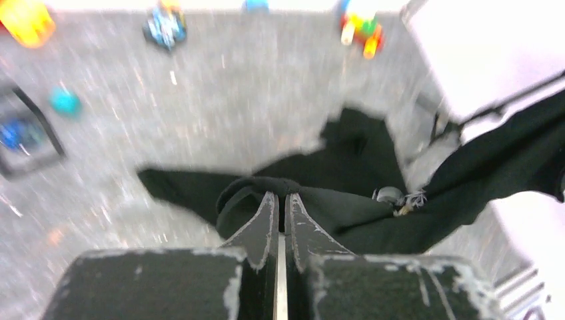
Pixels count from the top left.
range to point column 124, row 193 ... 0.417 m
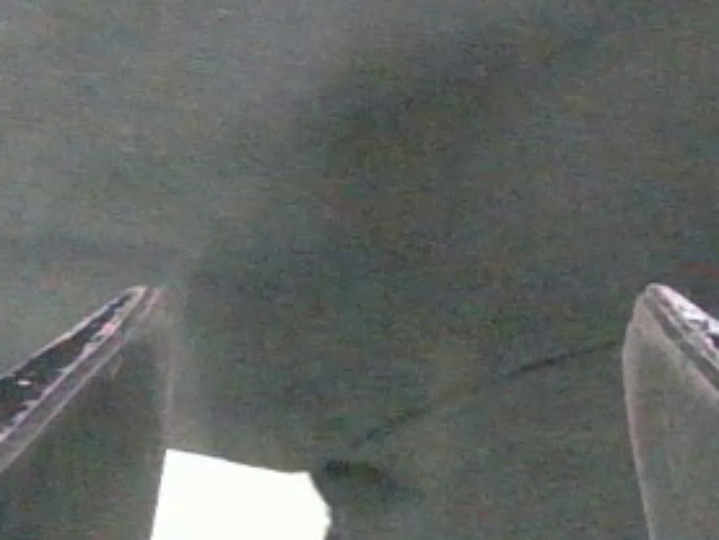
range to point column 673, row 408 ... 0.120 m
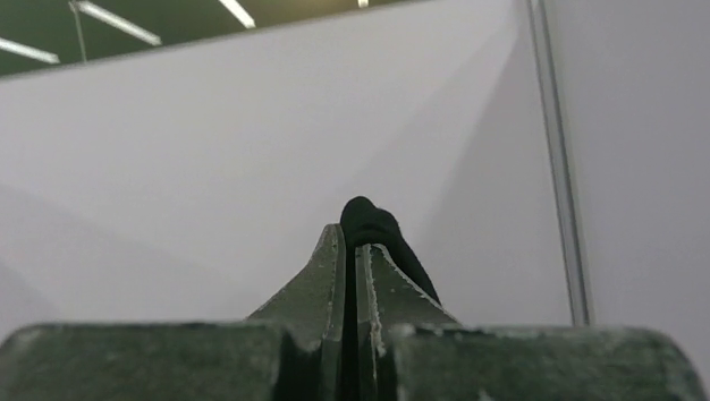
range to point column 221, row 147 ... 0.822 m
